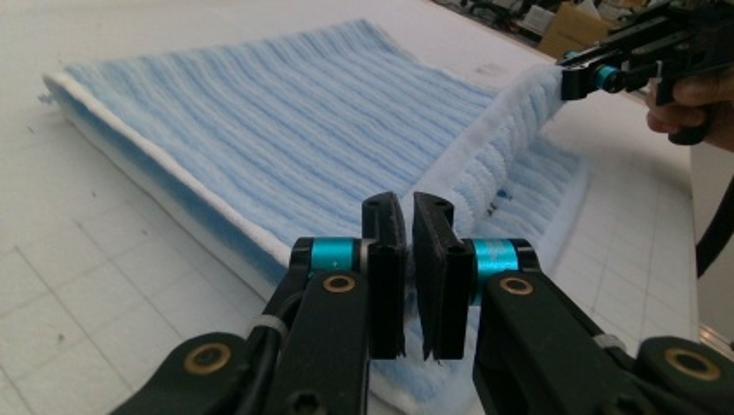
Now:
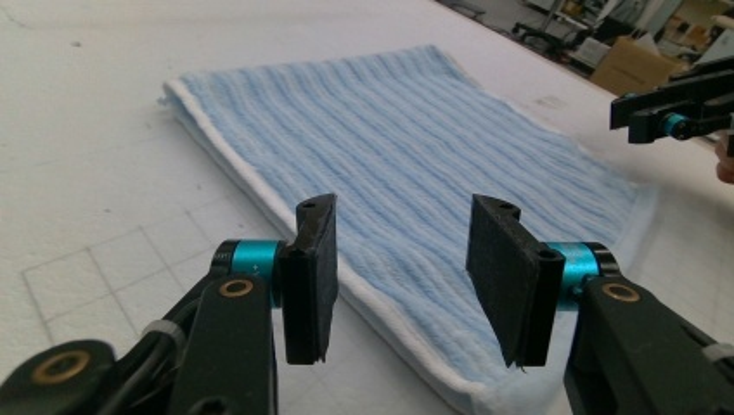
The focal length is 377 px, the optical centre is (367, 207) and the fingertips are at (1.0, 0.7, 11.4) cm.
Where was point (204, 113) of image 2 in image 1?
[96, 99]
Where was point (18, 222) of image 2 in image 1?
out of view
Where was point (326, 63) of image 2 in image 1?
[244, 45]
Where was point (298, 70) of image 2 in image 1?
[212, 54]
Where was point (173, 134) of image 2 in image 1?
[63, 137]
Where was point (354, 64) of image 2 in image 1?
[276, 45]
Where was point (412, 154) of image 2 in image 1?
[341, 136]
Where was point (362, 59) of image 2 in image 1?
[286, 39]
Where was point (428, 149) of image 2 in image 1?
[358, 129]
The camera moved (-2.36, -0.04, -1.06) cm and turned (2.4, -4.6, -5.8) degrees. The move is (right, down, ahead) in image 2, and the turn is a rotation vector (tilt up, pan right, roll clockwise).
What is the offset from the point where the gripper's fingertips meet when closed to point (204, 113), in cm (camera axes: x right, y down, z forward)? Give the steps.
Match in image 1: (96, 99)
Lens distortion: small
With the camera's turn undone = (96, 99) rotated by (-2.4, 4.6, 5.8) degrees = (153, 97)
Disparity in x = 153 - 204 = -51 px
Pixels from centre = 153 - 367 = -214 px
Depth = (focal length · move right - pixels from centre · move ahead) / disparity = (377 · (-2.36) - (-214) · (-1.06)) / (-51) = (-889.72 - 226.84) / (-51) = -1116.56 / (-51) = 21.9 cm
Right of the camera = (x - centre x) · depth / focal length = (204 - 367) · 21.9 / 377 = -9.5 cm
Down from the camera = (y - centre y) · depth / focal length = (113 - 207) · 21.9 / 377 = -5.5 cm
Offset = (right, down, depth) - fingertips = (-9.5, -5.5, 21.9) - (1.0, 0.7, 11.4) = (-10.5, -6.2, 10.5) cm
Would the fingertips close on that exact spot? no
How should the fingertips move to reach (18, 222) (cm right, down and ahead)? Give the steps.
Match in image 1: out of view, so can't triangulate
Depth by eye ≈ 14.5 cm
Right of the camera ≈ -13.6 cm
Down from the camera ≈ 0.6 cm
Offset = (right, down, depth) - fingertips = (-13.6, 0.6, 14.5) - (1.0, 0.7, 11.4) = (-14.6, -0.1, 3.1) cm
Would the fingertips close on that exact spot? no
